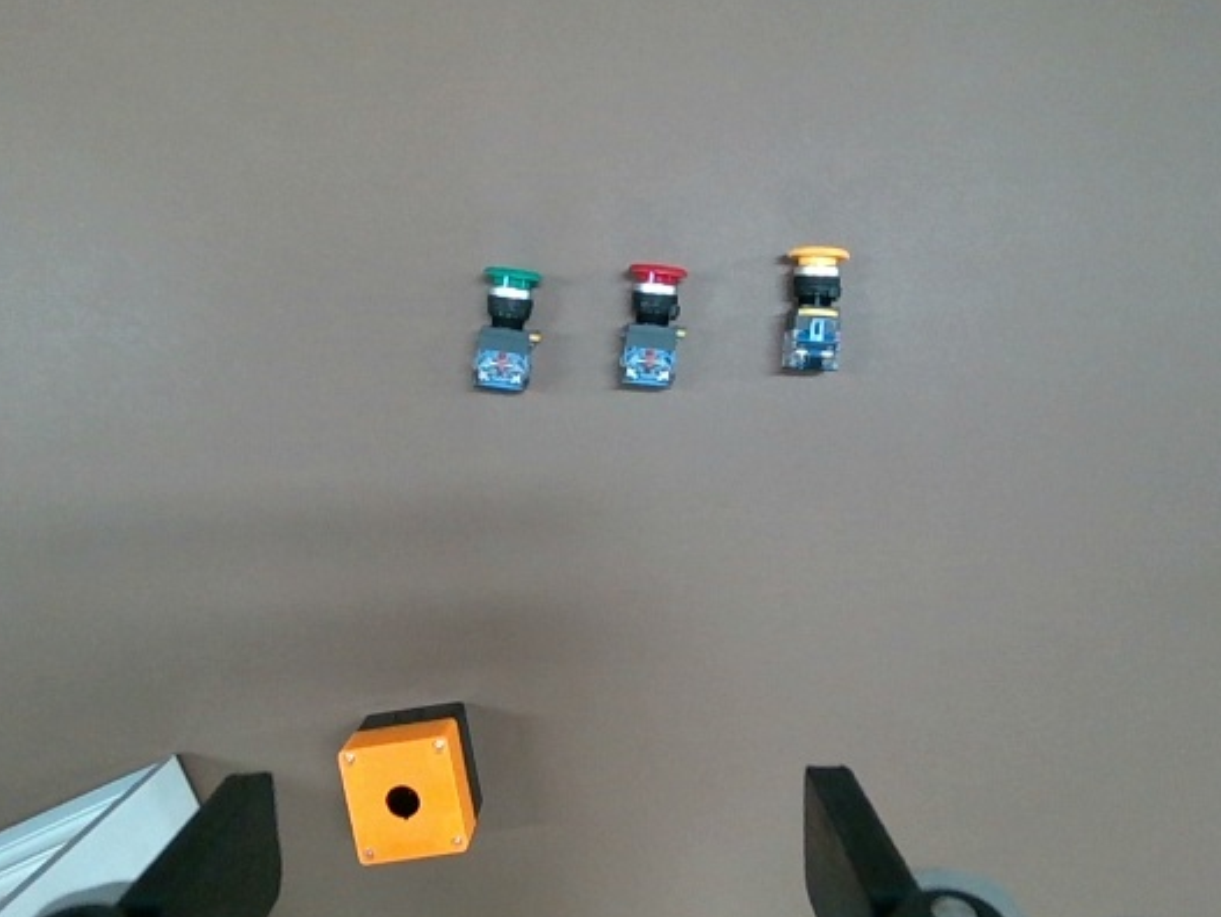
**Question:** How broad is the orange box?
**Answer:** approx. 85 millimetres

